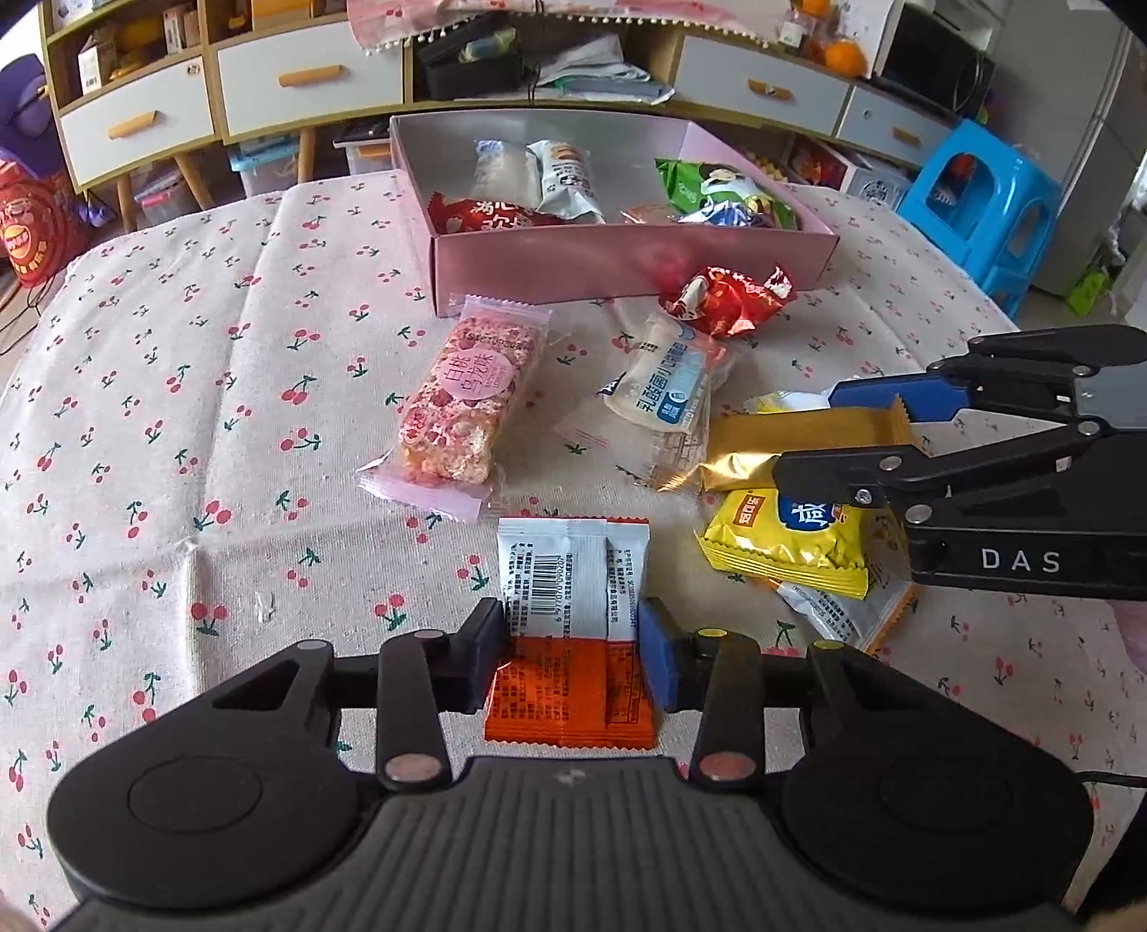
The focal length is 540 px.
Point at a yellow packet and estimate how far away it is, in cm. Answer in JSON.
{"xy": [789, 545], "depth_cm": 16.5}
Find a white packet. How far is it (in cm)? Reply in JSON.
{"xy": [839, 610], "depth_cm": 16.8}
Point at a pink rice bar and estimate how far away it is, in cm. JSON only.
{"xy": [467, 401], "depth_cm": 18.1}
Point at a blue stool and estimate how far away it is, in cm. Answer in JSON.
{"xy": [983, 193], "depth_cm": 101.7}
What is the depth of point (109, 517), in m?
0.162
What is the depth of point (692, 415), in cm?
19.2
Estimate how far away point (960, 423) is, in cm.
26.2
